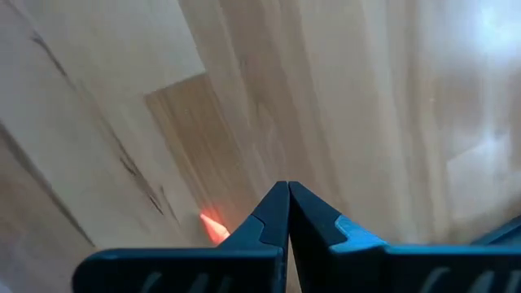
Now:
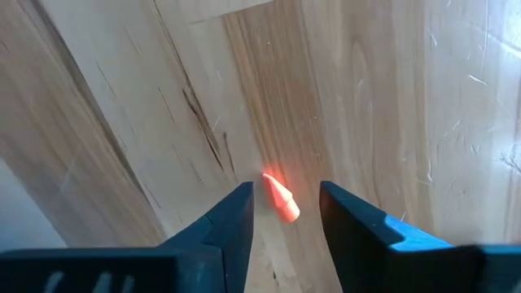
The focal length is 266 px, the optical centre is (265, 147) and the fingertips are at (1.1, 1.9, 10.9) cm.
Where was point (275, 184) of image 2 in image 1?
[209, 222]
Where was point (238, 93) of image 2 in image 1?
[167, 153]
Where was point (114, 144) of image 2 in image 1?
[60, 205]
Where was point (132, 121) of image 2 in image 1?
[77, 187]
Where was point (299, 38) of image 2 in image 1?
[212, 104]
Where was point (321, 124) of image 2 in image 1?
[243, 169]
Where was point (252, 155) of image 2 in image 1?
[189, 201]
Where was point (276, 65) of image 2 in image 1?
[196, 127]
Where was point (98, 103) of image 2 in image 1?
[44, 175]
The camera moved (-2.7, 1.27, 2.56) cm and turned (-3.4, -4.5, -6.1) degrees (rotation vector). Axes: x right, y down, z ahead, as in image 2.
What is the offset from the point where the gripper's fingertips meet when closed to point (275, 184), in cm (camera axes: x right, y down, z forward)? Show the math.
Same point in image 1: (209, 222)
Lens distortion: small
Corrected for the turn = (209, 222) rotated by (3.4, 4.5, 6.1) degrees = (225, 199)
Shift in x = 225 − 275 = -50 px
Pixels from centre = 225 − 265 = -40 px
Depth = (focal length × move right − pixels from centre × move ahead) / shift = (266 × (-2.7) − (-40) × 2.56) / (-50) = (-718.2 − (-102.4)) / (-50) = -615.8 / (-50) = 12.3 cm
Right of the camera = (x − centre x) × depth / focal length = (275 − 265) × 12.3 / 266 = 0.5 cm
Down from the camera = (y − centre y) × depth / focal length = (184 − 147) × 12.3 / 266 = 1.7 cm
Offset = (right, down, depth) − fingertips = (0.5, 1.7, 12.3) − (1.1, 1.9, 10.9) = (-0.6, -0.2, 1.4) cm
Between the fingers? maybe
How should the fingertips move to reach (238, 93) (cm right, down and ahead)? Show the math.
Same point in image 1: (167, 153)
Lens distortion: small
Corrected for the turn = (167, 153) rotated by (3.4, 4.5, 6.1) degrees = (191, 128)
Shift in x = 191 − 238 = -47 px
Pixels from centre = 191 − 265 = -74 px
Depth = (focal length × move right − pixels from centre × move ahead) / shift = (266 × (-2.7) − (-74) × 2.56) / (-47) = (-718.2 − (-189.44)) / (-47) = -528.76 / (-47) = 11.3 cm
Right of the camera = (x − centre x) × depth / focal length = (238 − 265) × 11.3 / 266 = -1.1 cm
Down from the camera = (y − centre y) × depth / focal length = (93 − 147) × 11.3 / 266 = -2.3 cm
Offset = (right, down, depth) − fingertips = (-1.1, -2.3, 11.3) − (1.1, 1.9, 10.9) = (-2.2, -4.2, 0.4) cm
Between the fingers? no
